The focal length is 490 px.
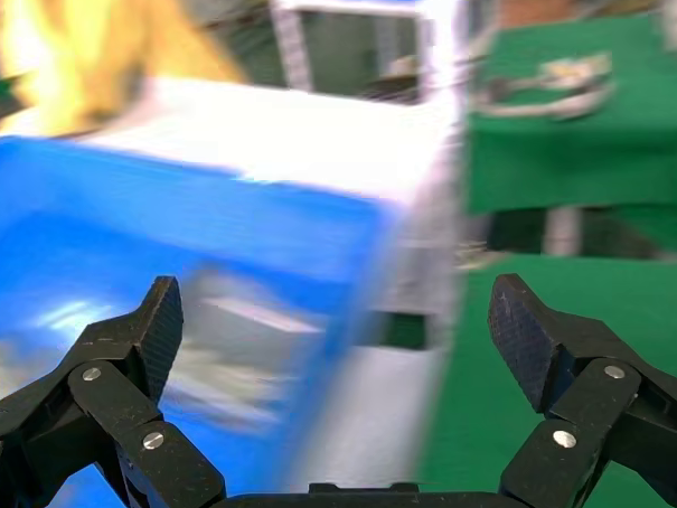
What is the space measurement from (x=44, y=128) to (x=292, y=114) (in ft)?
1.088

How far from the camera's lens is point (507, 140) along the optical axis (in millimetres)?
1445

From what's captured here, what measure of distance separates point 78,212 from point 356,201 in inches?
10.91

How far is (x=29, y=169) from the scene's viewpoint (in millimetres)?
443

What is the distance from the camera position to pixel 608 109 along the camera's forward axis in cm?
136.1

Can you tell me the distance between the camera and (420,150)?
21.72 inches

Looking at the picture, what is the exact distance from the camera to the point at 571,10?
2.939 metres

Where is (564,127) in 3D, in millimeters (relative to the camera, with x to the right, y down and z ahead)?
(604, -342, 1361)

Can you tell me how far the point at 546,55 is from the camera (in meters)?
1.773

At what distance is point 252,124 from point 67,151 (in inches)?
9.88

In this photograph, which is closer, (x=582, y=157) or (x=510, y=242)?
(x=582, y=157)

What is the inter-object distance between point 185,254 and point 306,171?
0.181 meters

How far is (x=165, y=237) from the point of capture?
0.421 meters

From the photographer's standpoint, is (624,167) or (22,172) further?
(624,167)

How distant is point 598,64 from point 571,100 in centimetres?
32.6

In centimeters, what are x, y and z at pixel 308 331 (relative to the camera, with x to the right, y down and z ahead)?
(-2.3, 5.6, 34.9)

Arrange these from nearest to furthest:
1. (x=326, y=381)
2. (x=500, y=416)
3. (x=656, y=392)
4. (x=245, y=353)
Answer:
(x=656, y=392) → (x=326, y=381) → (x=245, y=353) → (x=500, y=416)

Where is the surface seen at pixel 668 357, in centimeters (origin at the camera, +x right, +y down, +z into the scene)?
(39.8, 12.6, 61.9)

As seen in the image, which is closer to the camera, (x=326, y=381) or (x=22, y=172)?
(x=326, y=381)

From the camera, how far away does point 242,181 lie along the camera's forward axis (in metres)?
0.365

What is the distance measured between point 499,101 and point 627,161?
38.3cm

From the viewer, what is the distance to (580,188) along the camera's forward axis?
56.28 inches

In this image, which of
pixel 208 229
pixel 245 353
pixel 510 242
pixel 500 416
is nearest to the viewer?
pixel 245 353
